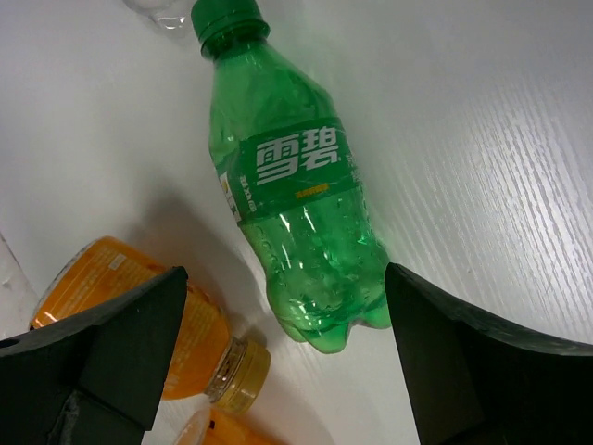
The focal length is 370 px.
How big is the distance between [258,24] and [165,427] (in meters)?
0.271

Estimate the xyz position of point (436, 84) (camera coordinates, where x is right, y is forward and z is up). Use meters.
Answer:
(0.066, 0.173, 0.067)

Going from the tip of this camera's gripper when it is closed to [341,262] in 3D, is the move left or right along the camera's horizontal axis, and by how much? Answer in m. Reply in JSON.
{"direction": "right", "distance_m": 0.022}

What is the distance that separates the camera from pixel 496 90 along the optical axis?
168 mm

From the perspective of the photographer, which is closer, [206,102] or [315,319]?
[315,319]

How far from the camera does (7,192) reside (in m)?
0.253

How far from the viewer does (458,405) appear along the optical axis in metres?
0.082

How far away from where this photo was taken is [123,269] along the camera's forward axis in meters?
0.182

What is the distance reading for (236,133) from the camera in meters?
0.149

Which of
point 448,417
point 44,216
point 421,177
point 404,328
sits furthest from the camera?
point 44,216

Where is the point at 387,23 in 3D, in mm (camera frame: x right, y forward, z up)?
(42, 172, 96)

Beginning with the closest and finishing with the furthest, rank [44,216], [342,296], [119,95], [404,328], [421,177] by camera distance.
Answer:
[404,328] → [342,296] → [421,177] → [119,95] → [44,216]

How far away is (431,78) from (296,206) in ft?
0.310

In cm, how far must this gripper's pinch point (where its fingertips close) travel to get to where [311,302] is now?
1.7

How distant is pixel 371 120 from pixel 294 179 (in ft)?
0.219

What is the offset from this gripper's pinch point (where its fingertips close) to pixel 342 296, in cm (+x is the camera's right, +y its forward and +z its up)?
(2.3, 0.0, -1.0)

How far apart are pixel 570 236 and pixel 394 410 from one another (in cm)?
13.5

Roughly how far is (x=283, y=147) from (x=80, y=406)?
10.3 cm

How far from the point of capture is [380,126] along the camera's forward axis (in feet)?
0.602

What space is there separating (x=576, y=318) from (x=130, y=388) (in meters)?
0.203

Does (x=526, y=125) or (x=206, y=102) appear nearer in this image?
(x=526, y=125)

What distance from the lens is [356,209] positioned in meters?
0.150

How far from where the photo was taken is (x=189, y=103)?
205mm

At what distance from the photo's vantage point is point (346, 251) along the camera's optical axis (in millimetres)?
147

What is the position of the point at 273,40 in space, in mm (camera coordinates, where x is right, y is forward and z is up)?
(-13, 187, 95)

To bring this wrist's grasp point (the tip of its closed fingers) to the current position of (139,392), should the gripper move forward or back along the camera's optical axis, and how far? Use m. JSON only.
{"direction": "back", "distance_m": 0.043}
